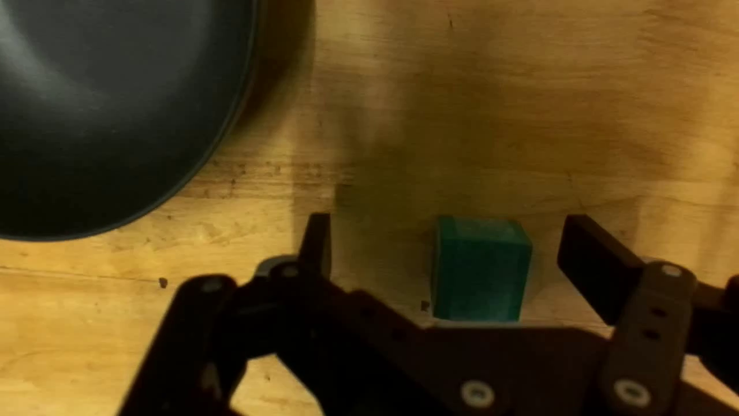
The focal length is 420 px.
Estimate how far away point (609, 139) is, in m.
0.174
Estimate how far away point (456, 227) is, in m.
0.176
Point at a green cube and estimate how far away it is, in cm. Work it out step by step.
Location: (482, 277)
Opposite edges: (432, 267), (527, 274)
Size in pixels = sqrt((527 - 432)^2 + (274 - 267)^2) = 95 px
Real size ≈ 3.7 cm
Distance = focal length * real size / size in pixels = 420 * 3.7 / 95 = 16.4 cm
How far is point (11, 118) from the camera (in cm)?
17.7
